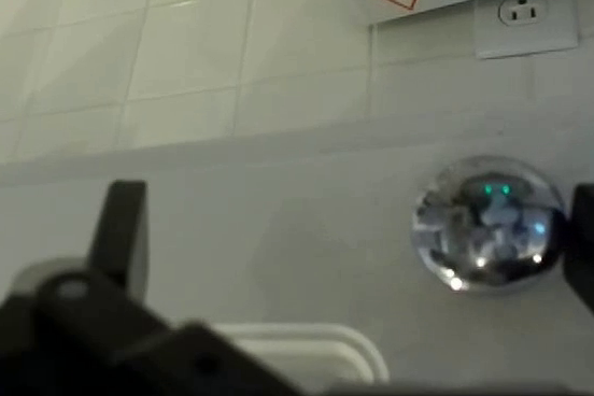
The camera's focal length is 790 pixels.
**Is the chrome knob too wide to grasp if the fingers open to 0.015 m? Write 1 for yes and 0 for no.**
1

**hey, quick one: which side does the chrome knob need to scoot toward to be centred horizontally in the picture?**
left

